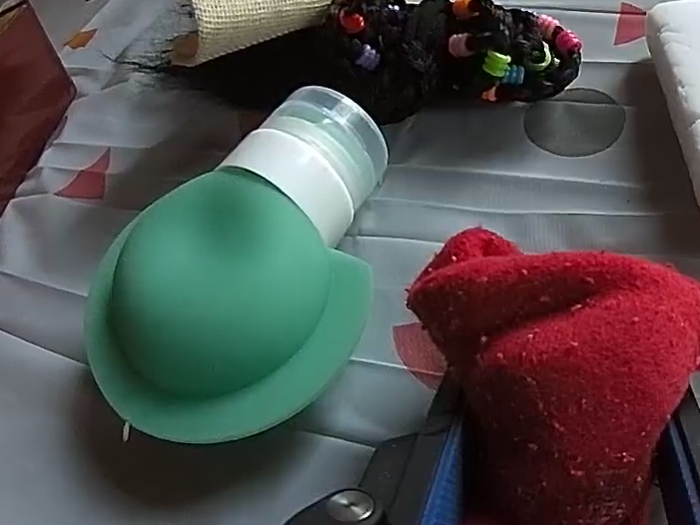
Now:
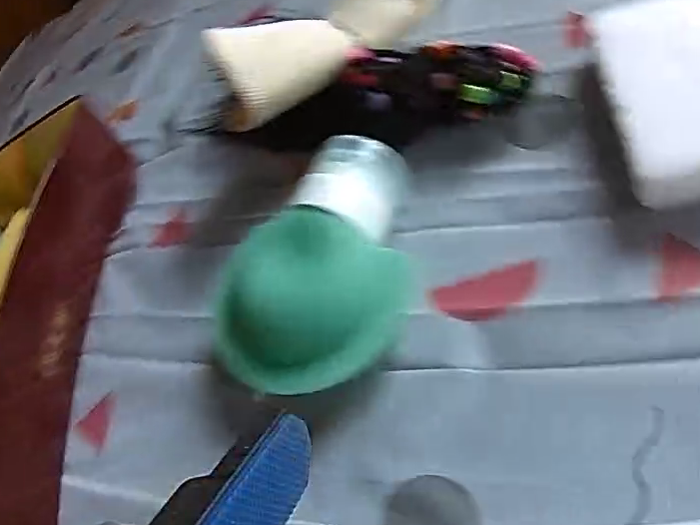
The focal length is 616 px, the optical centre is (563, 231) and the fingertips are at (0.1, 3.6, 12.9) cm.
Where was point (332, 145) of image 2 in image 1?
[296, 97]
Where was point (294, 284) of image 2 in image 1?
[200, 278]
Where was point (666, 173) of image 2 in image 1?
out of view
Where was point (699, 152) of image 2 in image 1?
out of view
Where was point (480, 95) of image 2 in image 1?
[506, 68]
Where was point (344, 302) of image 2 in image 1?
[267, 319]
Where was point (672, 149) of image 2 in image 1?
out of view
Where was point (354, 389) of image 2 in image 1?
[266, 454]
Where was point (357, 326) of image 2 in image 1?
[282, 359]
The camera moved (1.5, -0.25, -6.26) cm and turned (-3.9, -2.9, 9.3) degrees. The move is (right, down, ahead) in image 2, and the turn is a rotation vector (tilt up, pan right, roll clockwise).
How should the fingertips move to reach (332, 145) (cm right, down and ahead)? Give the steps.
Match in image 1: (296, 97)
Lens distortion: large, but it has little effect on this depth
Corrected for the turn = (296, 97) rotated by (3.9, 2.9, -9.3) degrees = (307, 98)
Parallax in y = 98 − 145 = -47 px
Pixels from centre = 98 − 231 = -133 px
Depth = (focal length × move down − pixels from centre × move ahead) ÷ parallax = (616 × (-0.25) − (-133) × (-6.26)) ÷ (-47) = (-154 − 832.58) ÷ (-47) = -986.58 ÷ (-47) = 21.0 cm
Right of the camera ≈ -8.4 cm
Down from the camera ≈ -3.1 cm
From the fingertips = (right, down, depth) − fingertips = (-8.4, -3.1, 21.0) − (0.1, 3.6, 12.9) = (-8.5, -6.7, 8.1) cm
Between the fingers? no
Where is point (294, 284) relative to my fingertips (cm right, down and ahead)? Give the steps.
Match in image 1: (200, 278)
Lens distortion: too large to triangulate
Depth by eye ≈ 17.8 cm
Right of the camera ≈ -8.4 cm
Down from the camera ≈ 1.7 cm
From the fingertips = (right, down, depth) − fingertips = (-8.4, 1.7, 17.8) − (0.1, 3.6, 12.9) = (-8.5, -1.9, 4.9) cm
Between the fingers? no
